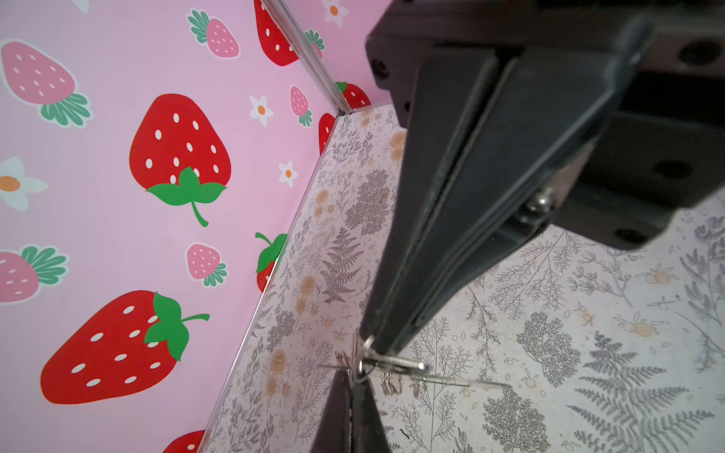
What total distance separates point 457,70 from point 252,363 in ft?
1.96

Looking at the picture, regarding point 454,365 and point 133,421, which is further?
point 133,421

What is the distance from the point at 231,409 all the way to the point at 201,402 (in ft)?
0.27

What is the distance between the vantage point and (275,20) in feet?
1.97

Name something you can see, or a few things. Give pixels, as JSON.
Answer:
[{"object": "keyring", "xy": [412, 365]}]

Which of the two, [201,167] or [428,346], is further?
[201,167]

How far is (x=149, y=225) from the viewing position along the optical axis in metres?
0.45

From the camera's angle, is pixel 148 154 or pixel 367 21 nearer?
pixel 148 154

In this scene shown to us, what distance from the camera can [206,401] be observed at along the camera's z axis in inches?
21.45

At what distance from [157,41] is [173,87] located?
0.219ft

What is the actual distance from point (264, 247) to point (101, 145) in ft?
1.09

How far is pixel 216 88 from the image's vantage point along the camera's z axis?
0.52 meters

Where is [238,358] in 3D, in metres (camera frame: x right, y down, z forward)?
(-0.255, 0.253, 0.573)

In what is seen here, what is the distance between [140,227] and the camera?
17.22 inches

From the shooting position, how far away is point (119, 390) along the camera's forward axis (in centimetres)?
43.0

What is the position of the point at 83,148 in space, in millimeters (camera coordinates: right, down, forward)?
(-400, -126, 378)

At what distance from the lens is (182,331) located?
1.642ft

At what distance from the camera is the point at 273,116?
2.040 feet
